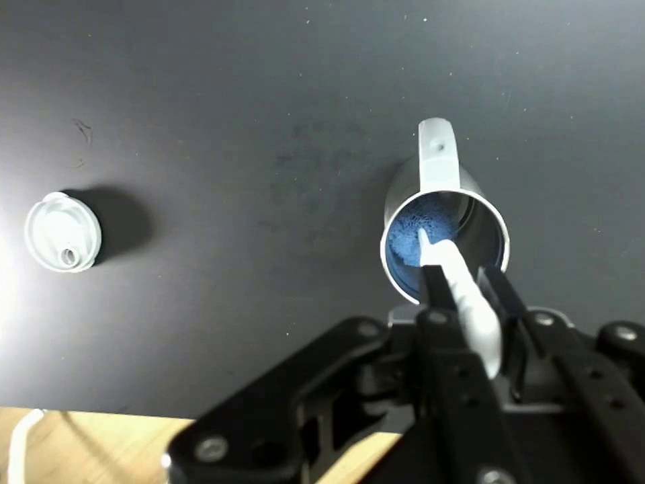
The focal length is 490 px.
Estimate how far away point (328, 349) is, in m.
0.112
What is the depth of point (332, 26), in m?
0.510
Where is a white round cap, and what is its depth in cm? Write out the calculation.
Pixel: (63, 227)
Edge pixels: (27, 218), (98, 250)
Size in pixels = √((98 - 27)² + (250 - 218)²) = 78 px
True size ≈ 9.2 cm
Depth = focal length × true size / size in pixels = 490 × 9.2 / 78 = 57.8 cm
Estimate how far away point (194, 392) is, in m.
0.625
